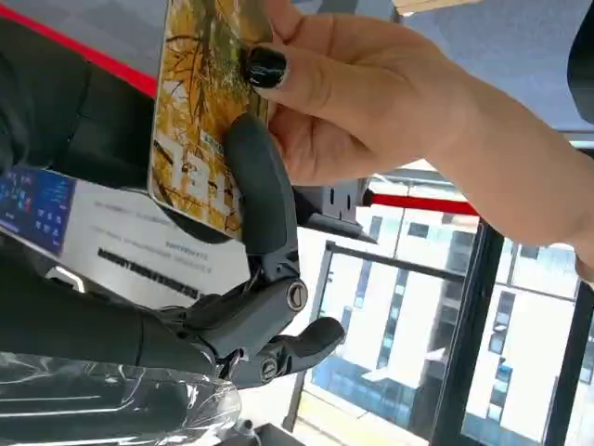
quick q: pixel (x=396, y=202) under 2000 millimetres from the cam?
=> yes
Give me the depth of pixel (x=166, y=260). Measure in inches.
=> 142.6
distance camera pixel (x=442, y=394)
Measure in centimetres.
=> 309.4
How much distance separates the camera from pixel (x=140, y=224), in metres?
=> 3.961
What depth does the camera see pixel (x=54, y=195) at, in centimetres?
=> 516.1
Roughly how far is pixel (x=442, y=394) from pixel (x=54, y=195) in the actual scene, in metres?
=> 5.107
